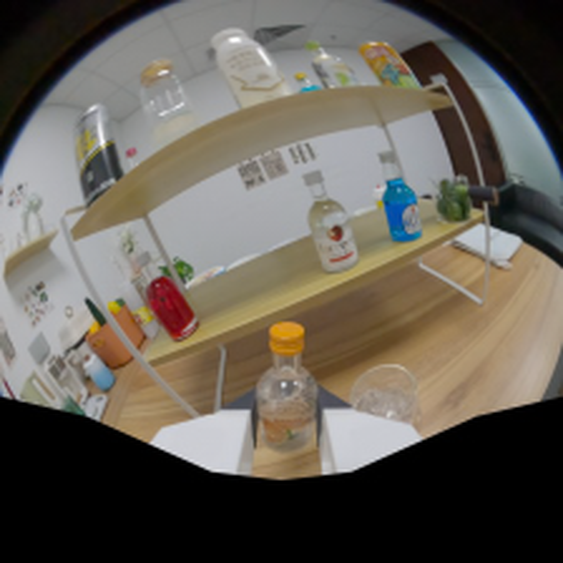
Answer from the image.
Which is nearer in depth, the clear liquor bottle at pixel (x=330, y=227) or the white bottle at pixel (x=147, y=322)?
The clear liquor bottle
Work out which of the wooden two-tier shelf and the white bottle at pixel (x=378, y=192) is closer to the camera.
The wooden two-tier shelf
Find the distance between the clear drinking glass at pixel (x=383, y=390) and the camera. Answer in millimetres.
195 millimeters
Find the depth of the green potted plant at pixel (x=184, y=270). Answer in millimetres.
1320 millimeters
